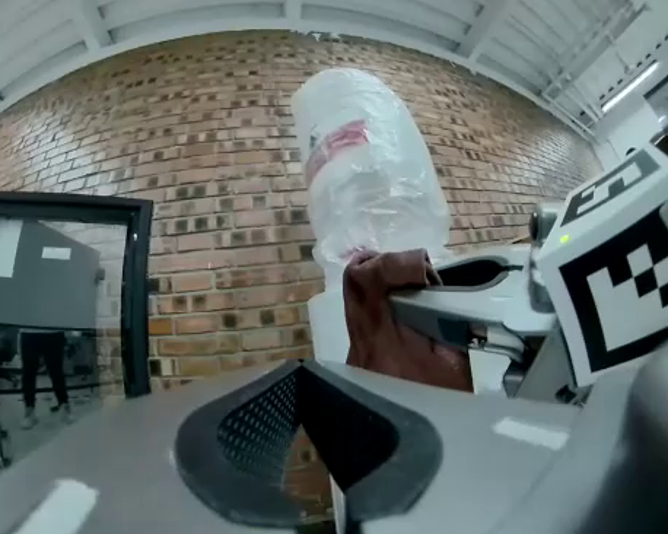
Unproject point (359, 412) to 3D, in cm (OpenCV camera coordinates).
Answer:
(1.0, 5.1, 7.1)

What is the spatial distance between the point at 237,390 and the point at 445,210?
1.297ft

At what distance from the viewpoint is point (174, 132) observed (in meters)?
0.62

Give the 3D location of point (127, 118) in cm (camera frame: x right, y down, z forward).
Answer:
(-86.1, -64.0, 57.1)

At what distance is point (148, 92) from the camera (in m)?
0.62

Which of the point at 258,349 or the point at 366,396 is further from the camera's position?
the point at 258,349

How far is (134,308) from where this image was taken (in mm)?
264

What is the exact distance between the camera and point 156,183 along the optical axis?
568 millimetres

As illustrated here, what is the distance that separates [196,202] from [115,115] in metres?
0.69

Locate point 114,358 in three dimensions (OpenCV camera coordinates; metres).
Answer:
(-0.336, 0.154, 0.232)

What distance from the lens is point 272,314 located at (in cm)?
59.5

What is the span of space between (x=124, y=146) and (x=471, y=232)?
144.9cm

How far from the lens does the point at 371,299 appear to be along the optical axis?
0.609 ft

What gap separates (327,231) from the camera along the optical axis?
1.127ft

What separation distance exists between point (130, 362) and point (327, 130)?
1.702 feet

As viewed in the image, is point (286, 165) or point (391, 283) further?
point (286, 165)

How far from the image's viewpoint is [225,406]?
0.199 feet

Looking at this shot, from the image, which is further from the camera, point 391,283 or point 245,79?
point 245,79

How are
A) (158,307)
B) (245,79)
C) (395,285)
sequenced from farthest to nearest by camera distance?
(245,79) → (158,307) → (395,285)

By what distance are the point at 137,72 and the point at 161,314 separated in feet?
4.23

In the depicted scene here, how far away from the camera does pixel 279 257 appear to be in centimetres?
63.3

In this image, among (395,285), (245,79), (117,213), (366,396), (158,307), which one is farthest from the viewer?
(245,79)

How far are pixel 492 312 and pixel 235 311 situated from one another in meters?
0.59
